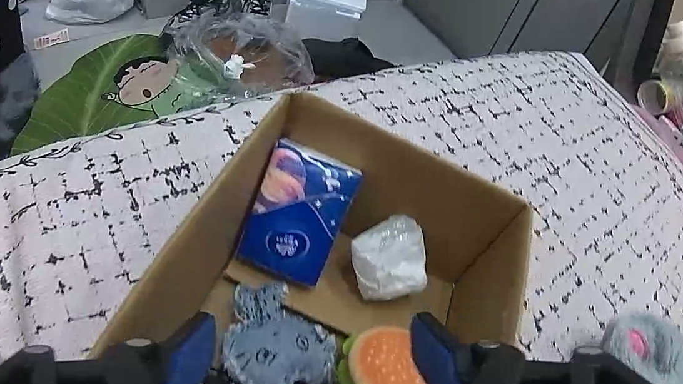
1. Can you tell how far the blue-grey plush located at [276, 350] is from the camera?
Looks like 23.6 cm.
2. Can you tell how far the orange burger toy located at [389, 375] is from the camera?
Looks like 22.4 cm.
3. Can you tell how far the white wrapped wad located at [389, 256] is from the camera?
Looks like 26.5 cm.
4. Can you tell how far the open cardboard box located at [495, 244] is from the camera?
Looks like 26.2 cm.
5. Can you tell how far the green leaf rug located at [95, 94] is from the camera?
Looks like 96.2 cm.
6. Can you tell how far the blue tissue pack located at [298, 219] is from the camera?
Looks like 26.2 cm.
